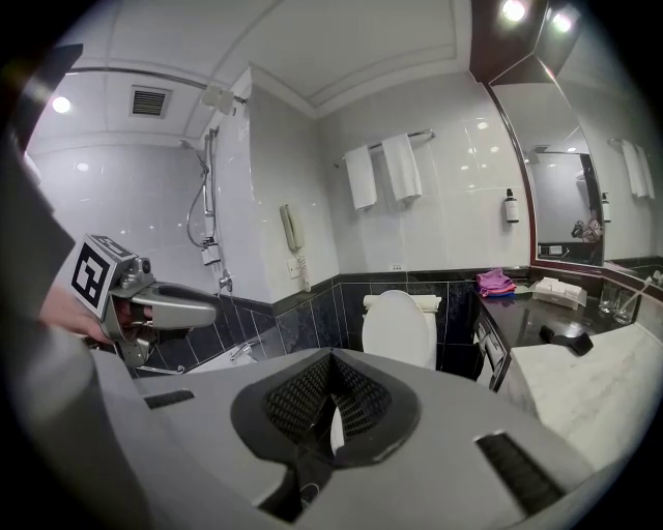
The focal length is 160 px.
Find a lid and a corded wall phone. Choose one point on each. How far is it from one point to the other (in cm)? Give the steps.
Lid: pixel (395, 331), depth ≈ 72.8 cm
Corded wall phone: pixel (291, 219), depth ≈ 68.4 cm
Offset across the image ≈ 73.5 cm
Depth offset = 72.8 - 68.4 = 4.4 cm
Straight-line distance = √(offset across the image² + depth offset²) = √(73.5² + 4.4²) = 73.6 cm
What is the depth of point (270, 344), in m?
0.73
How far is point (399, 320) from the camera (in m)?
0.72
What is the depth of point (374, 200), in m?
0.78
